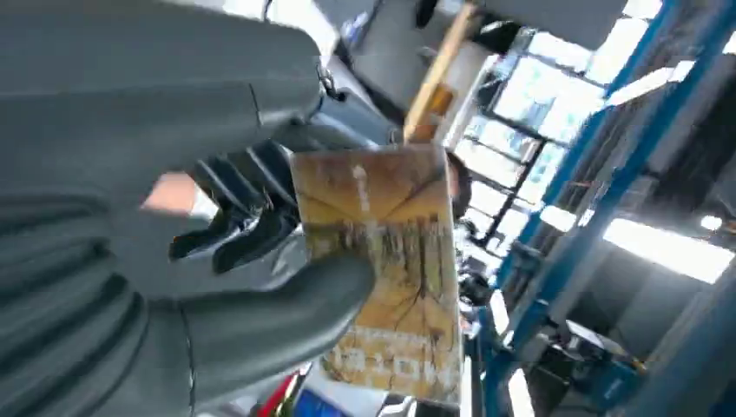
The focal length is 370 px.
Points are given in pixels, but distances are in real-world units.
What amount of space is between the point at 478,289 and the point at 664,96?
2264 millimetres

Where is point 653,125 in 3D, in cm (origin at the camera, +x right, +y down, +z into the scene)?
(213.1, -64.8, 279.5)

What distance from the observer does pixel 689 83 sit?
107.21 inches

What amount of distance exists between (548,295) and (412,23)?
7.998 feet

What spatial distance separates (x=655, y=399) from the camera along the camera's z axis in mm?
1662

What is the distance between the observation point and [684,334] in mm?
1606

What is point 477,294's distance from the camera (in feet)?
6.07

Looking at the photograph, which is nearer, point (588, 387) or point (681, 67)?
point (588, 387)

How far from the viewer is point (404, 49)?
2.23 m

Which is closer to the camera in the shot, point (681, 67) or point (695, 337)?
point (695, 337)

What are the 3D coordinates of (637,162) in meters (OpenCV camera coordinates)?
(2.056, -0.374, 2.870)

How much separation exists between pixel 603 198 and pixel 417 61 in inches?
75.27

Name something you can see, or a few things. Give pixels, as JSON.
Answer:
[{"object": "yellow-brown printed card", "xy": [382, 270]}]

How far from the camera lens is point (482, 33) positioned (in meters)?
2.24

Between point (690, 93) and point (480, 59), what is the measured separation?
5.785 ft

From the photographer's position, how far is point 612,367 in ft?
5.29

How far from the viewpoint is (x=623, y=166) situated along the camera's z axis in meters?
2.89
